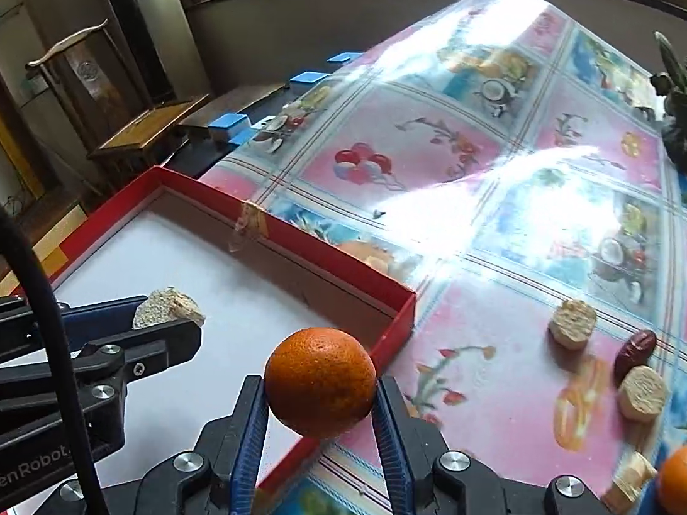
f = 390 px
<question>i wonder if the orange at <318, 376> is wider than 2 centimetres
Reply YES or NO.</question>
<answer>YES</answer>
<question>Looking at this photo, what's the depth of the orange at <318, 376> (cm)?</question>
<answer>10.7 centimetres</answer>
